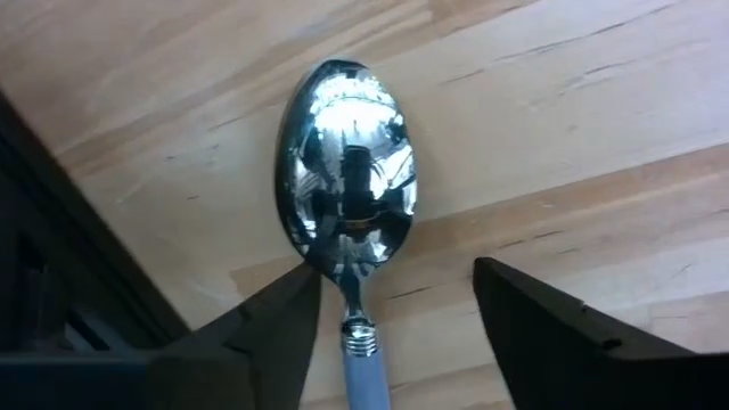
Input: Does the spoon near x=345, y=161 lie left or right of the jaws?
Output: left
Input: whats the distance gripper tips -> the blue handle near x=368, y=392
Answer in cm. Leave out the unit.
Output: 4.0
